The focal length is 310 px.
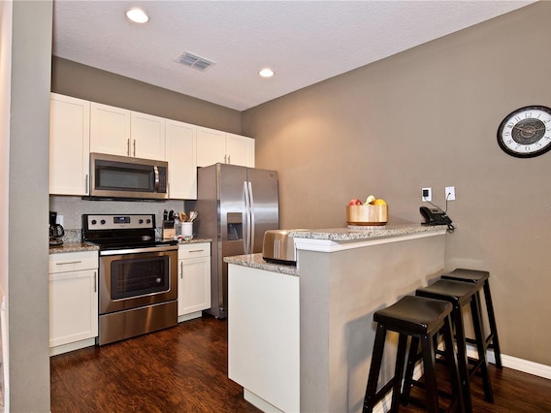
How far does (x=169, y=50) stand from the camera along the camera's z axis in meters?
3.00

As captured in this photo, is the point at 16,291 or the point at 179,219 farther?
the point at 179,219

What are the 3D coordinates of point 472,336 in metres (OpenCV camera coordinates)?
(1.67, 1.10, 2.67)

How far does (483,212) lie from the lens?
258 cm

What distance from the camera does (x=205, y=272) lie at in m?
3.62

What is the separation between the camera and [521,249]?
7.95ft

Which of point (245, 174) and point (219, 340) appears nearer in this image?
point (219, 340)

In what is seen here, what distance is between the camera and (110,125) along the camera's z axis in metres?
3.17

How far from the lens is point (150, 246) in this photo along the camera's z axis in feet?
10.2

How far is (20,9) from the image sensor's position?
1.63 m

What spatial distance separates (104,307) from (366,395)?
7.79 ft

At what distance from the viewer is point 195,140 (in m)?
3.86

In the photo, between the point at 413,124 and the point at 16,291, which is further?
the point at 413,124

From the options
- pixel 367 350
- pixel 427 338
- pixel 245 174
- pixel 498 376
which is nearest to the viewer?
pixel 427 338

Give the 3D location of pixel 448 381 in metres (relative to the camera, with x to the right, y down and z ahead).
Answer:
(1.25, 1.26, 2.28)

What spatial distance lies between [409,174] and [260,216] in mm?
1798

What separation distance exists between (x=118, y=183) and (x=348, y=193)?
244 centimetres

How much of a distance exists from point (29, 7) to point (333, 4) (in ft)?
6.36

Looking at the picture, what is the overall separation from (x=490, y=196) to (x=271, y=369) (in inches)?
85.2

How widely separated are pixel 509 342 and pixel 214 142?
3616 millimetres

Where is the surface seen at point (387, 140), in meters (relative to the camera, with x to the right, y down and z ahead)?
(1.13, -0.67, 3.17)

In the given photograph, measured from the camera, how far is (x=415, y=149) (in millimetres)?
2974

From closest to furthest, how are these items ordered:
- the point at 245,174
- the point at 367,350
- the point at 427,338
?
the point at 427,338 → the point at 367,350 → the point at 245,174
